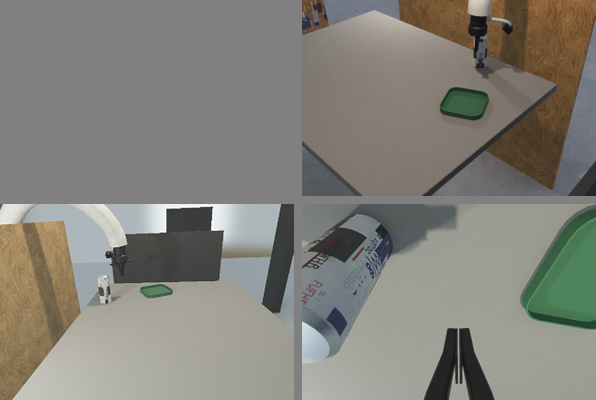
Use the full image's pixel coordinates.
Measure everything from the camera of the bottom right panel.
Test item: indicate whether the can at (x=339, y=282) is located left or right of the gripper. left
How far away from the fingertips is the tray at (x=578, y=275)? 19.5 cm
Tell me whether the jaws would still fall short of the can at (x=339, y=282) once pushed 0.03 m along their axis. no
